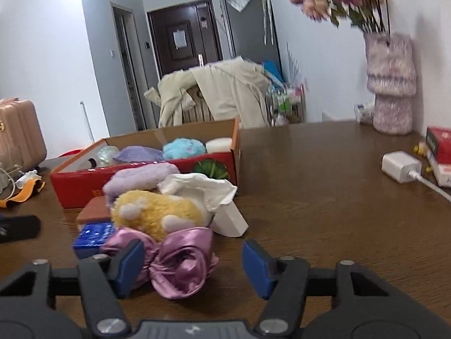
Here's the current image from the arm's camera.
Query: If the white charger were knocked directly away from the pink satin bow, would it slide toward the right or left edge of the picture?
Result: right
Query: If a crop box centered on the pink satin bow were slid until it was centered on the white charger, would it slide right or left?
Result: right
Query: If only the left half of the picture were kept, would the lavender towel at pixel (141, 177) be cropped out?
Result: no
